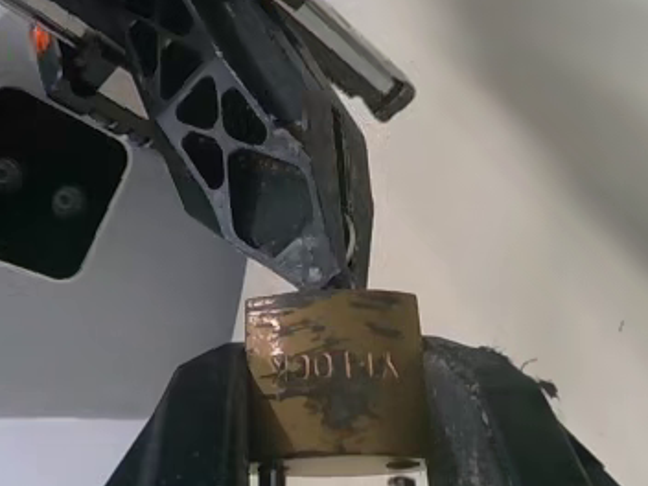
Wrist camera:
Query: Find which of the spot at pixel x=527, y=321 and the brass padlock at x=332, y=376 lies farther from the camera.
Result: the spot at pixel x=527, y=321
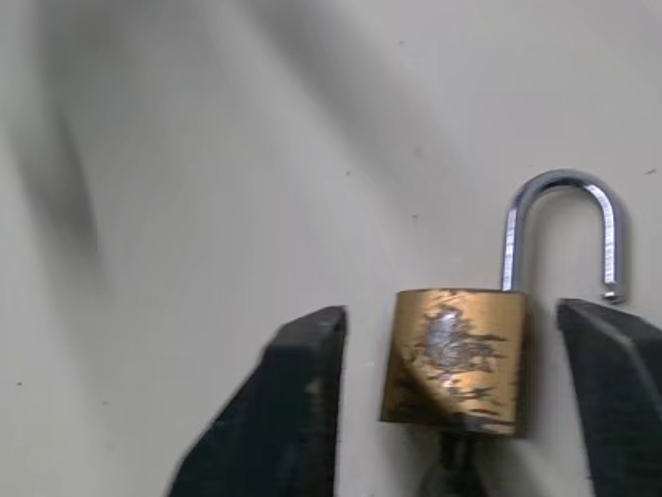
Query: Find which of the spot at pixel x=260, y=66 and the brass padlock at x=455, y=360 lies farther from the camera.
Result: the spot at pixel x=260, y=66
